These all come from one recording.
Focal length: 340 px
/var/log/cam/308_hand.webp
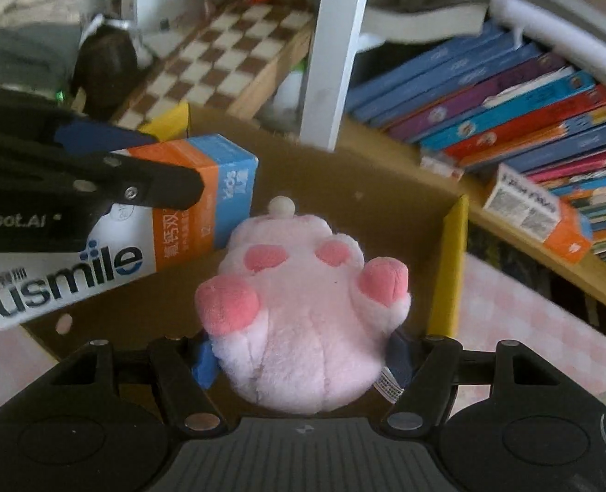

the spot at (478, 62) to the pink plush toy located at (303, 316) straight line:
36 centimeters
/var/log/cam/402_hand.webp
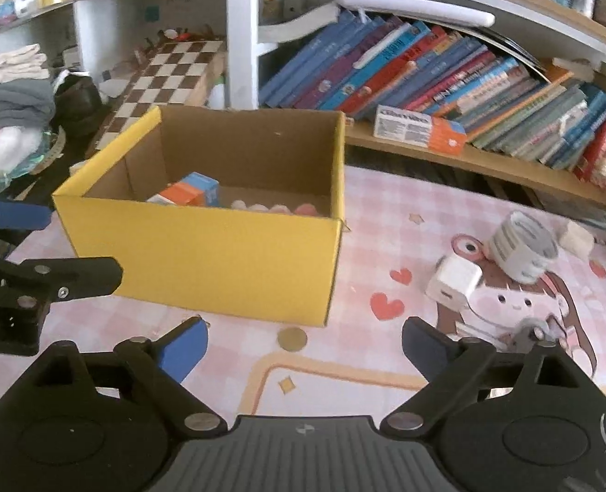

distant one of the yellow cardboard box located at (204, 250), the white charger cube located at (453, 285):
The white charger cube
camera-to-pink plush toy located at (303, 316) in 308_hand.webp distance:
11 centimeters
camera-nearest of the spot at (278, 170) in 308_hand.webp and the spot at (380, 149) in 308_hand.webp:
The spot at (278, 170) in 308_hand.webp
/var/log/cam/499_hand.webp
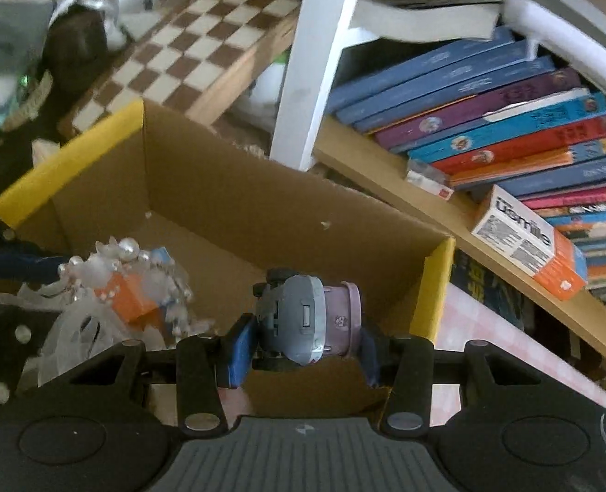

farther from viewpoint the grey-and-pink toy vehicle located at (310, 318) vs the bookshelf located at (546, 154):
The bookshelf
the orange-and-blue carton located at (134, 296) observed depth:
14 centimeters
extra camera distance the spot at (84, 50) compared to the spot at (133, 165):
4 centimeters
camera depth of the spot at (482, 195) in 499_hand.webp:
35 centimeters
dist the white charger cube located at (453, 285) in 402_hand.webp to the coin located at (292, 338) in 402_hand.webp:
16 centimeters
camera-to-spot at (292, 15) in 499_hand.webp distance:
31 centimeters
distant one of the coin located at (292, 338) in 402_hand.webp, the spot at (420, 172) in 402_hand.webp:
The spot at (420, 172) in 402_hand.webp
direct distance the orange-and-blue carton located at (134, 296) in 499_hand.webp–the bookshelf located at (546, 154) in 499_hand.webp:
37 centimeters
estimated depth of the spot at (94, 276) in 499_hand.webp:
13 centimeters
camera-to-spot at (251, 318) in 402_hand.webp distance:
30 centimeters
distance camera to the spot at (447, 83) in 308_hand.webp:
34 centimeters
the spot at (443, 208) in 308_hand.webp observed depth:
23 centimeters
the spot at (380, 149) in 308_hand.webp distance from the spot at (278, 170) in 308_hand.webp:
18 centimeters
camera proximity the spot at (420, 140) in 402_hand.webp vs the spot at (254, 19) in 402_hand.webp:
The spot at (254, 19) in 402_hand.webp
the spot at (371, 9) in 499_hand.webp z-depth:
25 centimeters
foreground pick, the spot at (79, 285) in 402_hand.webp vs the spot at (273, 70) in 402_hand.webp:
The spot at (79, 285) in 402_hand.webp
